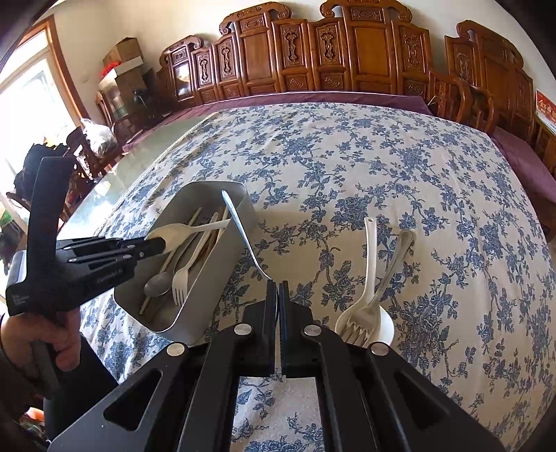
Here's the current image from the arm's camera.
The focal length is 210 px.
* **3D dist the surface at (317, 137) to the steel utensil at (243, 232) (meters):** 0.291
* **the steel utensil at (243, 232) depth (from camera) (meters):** 0.254
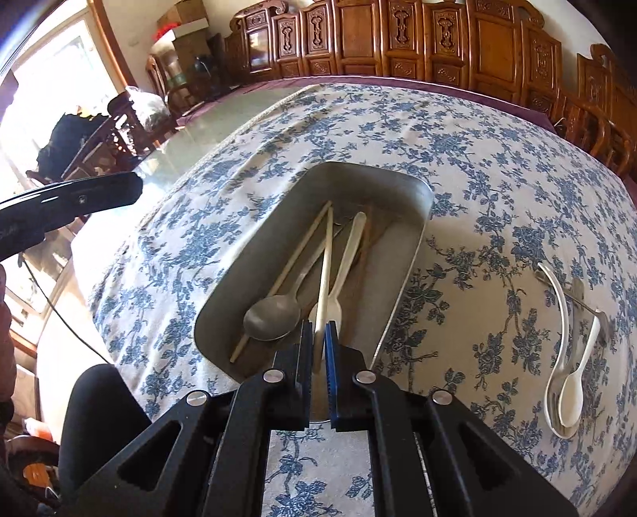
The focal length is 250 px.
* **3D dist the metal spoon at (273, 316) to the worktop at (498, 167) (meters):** 0.358
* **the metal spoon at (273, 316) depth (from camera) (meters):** 0.191
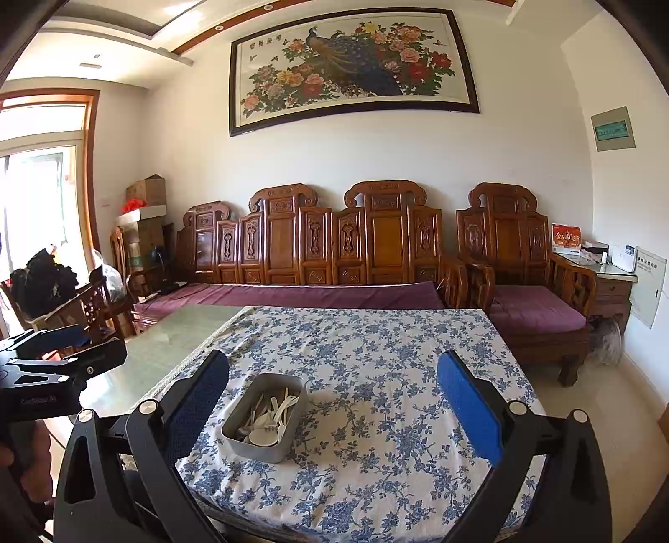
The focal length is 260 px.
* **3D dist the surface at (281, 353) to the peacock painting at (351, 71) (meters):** 1.762
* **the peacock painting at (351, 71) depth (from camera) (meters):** 1.313
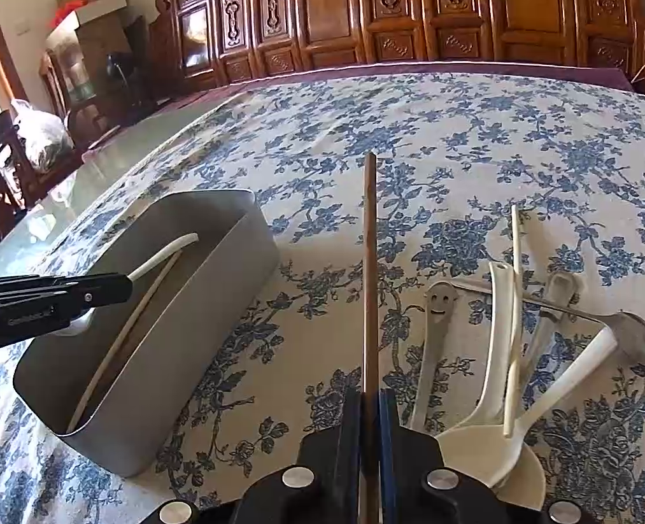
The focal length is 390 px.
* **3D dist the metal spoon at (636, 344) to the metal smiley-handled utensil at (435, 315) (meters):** 0.118
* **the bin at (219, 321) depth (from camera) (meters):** 0.239
